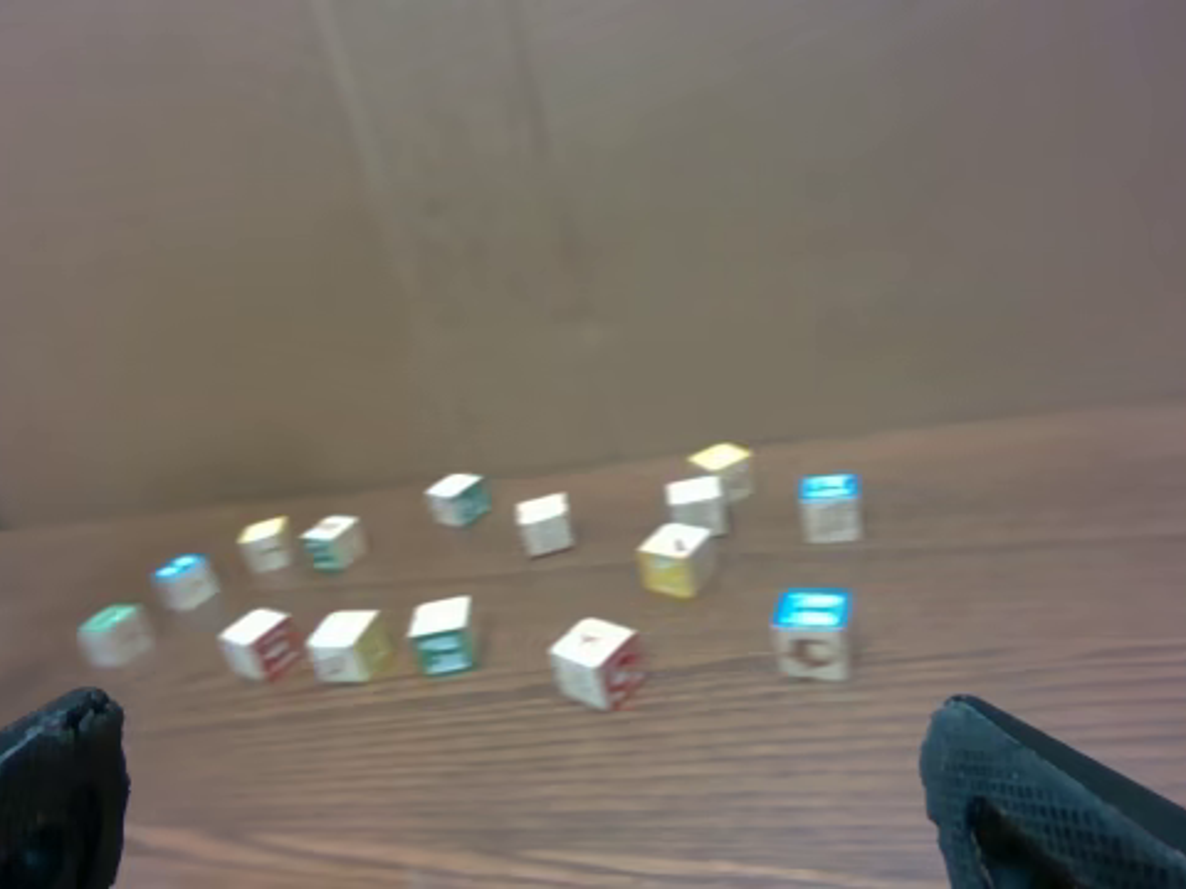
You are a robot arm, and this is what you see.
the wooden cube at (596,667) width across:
4.8 centimeters.
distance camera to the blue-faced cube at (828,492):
47.2 centimeters.
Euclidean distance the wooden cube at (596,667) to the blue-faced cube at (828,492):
18.6 centimeters.
